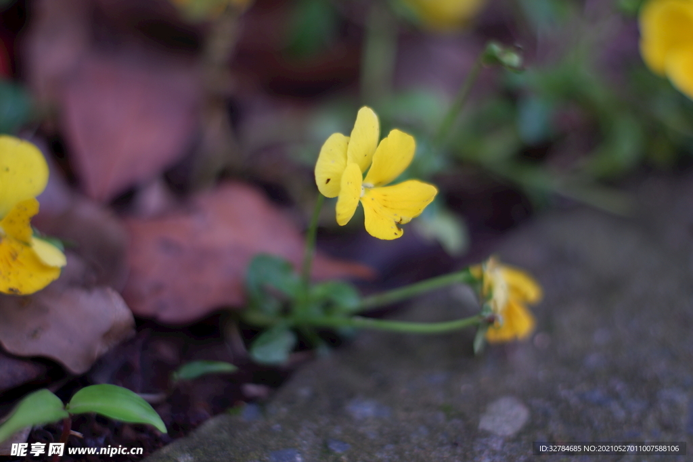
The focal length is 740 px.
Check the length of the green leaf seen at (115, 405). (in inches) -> Estimated 0.9in.
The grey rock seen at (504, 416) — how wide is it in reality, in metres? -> Approximately 0.012m.
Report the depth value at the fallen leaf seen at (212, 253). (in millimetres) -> The depth is 252mm.
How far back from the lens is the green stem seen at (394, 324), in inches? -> The depth is 8.7in.
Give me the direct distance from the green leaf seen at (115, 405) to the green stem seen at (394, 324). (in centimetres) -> Close to 8.2cm.
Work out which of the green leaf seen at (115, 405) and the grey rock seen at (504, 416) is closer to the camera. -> It looks like the green leaf is nearer.
